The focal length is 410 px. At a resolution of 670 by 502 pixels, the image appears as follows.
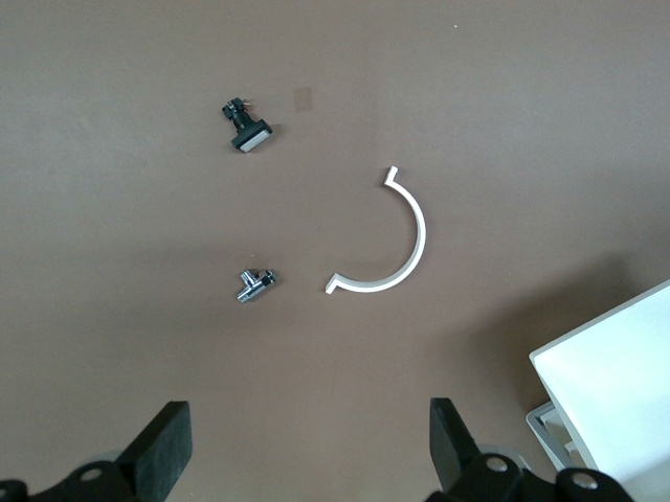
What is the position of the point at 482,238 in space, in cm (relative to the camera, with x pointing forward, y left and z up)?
(56.5, -20.0, 2.3)

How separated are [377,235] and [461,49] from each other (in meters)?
0.264

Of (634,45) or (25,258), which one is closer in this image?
(634,45)

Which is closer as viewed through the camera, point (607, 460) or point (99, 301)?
point (607, 460)

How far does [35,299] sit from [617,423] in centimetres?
78.2

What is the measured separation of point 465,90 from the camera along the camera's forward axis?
527 millimetres

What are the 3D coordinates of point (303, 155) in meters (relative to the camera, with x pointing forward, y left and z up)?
(0.546, 0.047, 0.135)

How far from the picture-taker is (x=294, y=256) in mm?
573

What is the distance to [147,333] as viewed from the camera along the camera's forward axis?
599 mm

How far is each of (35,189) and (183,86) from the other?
25.7 centimetres

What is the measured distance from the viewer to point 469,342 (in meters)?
0.594

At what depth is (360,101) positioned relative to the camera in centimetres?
53.2

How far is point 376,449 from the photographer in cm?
63.0

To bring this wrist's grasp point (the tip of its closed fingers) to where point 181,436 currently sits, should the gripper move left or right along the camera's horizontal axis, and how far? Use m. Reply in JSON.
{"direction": "left", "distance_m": 0.045}

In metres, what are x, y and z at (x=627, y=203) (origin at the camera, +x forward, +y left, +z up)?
(0.552, -0.397, 0.072)

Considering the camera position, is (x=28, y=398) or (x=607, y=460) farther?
(x=28, y=398)

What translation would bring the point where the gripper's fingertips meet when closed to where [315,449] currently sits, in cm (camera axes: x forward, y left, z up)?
(46.7, 2.5, -24.1)

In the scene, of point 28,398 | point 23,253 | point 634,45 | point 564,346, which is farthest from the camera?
point 28,398

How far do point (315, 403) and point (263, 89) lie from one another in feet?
1.496

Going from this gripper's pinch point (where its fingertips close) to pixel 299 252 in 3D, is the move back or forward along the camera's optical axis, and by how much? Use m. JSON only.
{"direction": "forward", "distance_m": 0.408}

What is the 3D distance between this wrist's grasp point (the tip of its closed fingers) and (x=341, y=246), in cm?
41.3

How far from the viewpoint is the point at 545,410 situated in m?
0.597

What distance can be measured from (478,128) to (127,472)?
54.1 cm

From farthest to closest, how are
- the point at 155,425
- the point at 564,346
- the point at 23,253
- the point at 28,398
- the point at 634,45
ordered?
1. the point at 28,398
2. the point at 23,253
3. the point at 634,45
4. the point at 564,346
5. the point at 155,425

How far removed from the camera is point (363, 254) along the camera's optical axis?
571 mm

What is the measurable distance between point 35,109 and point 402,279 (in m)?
0.546

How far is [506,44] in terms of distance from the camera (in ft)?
1.692
